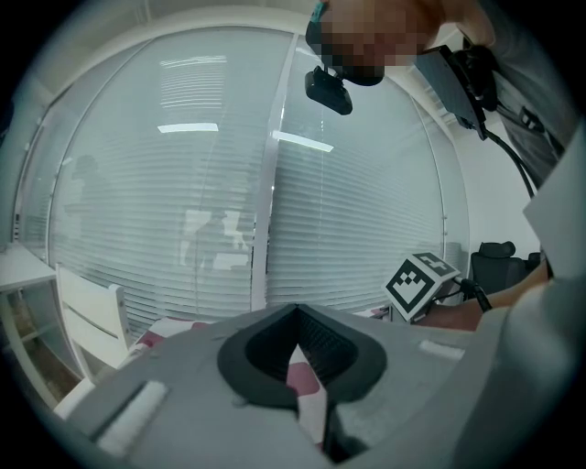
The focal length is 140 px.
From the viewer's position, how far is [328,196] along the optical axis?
0.381 m

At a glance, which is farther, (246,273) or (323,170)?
(323,170)

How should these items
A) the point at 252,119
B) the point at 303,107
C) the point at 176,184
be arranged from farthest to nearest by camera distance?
the point at 303,107 → the point at 252,119 → the point at 176,184

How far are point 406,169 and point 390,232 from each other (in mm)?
335

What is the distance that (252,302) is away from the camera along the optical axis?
31.5 centimetres

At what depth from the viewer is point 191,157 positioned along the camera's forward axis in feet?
0.918

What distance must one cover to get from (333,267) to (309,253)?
0.088m

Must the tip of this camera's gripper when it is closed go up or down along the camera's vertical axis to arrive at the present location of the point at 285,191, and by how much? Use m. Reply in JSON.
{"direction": "up", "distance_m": 0.165}

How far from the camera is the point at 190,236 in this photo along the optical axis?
11.16 inches

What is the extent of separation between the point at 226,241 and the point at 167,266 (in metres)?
0.168

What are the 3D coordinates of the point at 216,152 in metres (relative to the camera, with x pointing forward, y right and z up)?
(0.297, -0.196, 0.211)

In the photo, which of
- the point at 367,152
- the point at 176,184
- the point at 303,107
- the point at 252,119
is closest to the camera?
the point at 176,184

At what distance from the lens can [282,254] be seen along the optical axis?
1.134 feet

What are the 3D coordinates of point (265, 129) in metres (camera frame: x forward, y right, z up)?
(0.330, -0.079, 0.296)

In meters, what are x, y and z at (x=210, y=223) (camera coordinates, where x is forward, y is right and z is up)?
(0.297, -0.196, 0.025)

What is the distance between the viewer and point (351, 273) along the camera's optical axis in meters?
0.399

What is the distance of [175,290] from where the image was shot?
10.54 inches

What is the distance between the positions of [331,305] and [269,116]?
594 mm

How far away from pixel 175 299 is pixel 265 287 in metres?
0.239

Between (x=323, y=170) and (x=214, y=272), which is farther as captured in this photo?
(x=323, y=170)

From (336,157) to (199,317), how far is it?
0.598 m

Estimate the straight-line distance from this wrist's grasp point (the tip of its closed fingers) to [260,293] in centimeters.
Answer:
24.4

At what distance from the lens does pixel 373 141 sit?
1.439 ft

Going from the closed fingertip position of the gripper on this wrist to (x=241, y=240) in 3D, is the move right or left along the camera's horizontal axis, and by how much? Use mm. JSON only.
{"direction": "left", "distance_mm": 132}

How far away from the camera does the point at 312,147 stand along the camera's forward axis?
14.57 inches

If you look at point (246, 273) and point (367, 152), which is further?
point (367, 152)

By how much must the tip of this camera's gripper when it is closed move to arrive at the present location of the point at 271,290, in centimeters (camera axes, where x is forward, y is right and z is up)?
(22.6, -6.3, -9.1)
